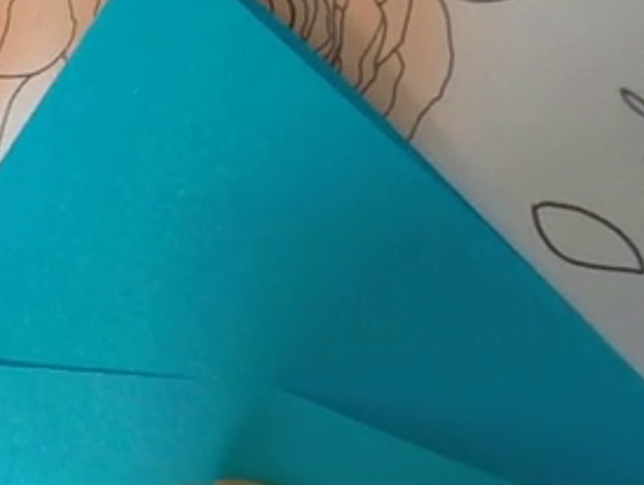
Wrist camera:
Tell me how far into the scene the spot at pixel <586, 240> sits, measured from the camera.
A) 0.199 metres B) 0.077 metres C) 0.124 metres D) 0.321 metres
B) 0.077 metres

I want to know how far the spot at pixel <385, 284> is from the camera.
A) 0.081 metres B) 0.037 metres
A) 0.081 metres

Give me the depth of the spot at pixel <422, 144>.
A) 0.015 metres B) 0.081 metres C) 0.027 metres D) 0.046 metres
B) 0.081 metres

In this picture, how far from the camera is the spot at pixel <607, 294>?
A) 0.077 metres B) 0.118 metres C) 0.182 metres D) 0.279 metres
A) 0.077 metres

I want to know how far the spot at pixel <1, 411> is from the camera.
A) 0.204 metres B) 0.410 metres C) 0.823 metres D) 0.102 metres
D) 0.102 metres

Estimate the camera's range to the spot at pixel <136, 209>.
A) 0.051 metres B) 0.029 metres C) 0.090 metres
C) 0.090 metres

